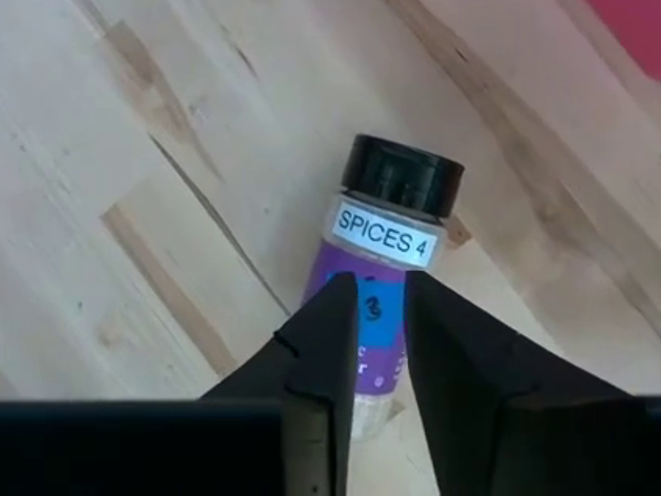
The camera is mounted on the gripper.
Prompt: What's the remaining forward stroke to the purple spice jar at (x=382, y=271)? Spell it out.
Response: Sixty-five millimetres

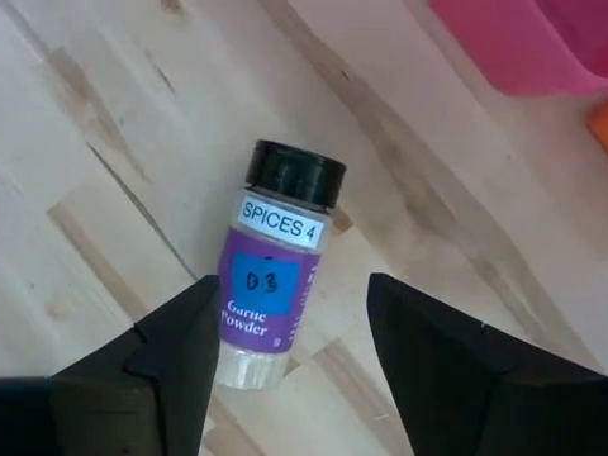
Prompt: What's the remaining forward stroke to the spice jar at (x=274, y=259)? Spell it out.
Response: Sixty-five millimetres

